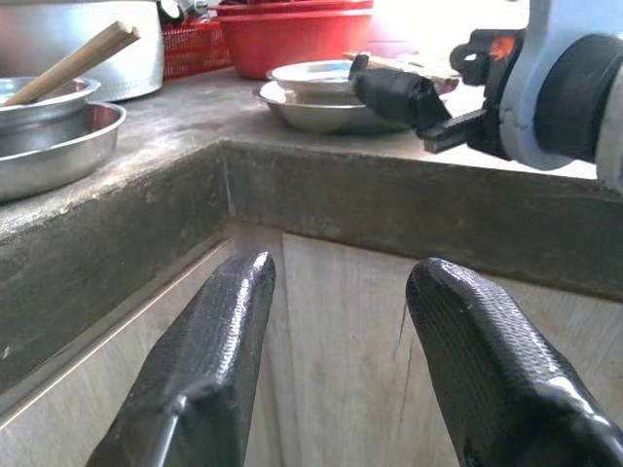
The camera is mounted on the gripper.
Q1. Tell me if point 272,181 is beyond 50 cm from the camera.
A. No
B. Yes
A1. A

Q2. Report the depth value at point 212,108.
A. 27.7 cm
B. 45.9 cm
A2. B

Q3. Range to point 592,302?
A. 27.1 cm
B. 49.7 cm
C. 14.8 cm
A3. A

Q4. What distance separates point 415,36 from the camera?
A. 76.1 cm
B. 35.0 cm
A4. A

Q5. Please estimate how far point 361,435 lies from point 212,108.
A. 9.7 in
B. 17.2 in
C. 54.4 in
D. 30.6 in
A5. B

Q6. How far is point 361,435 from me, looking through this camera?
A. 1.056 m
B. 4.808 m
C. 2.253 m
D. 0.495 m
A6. D

